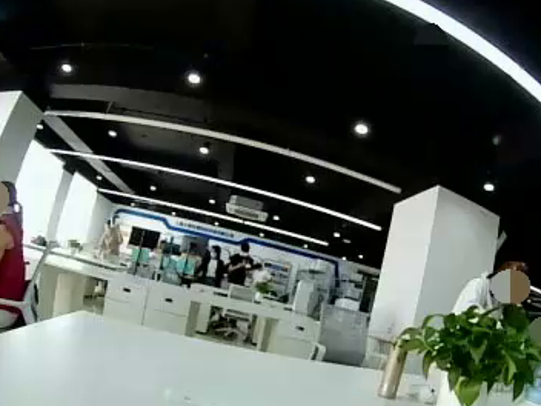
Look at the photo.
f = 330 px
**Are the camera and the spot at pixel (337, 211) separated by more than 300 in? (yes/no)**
no

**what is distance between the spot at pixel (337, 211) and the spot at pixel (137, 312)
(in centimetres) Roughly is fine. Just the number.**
352

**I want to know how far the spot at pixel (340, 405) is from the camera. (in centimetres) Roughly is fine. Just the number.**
64

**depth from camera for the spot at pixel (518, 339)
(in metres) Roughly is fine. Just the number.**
0.54

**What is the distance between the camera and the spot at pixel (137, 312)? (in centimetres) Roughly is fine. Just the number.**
245

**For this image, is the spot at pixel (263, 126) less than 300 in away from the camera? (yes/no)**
yes

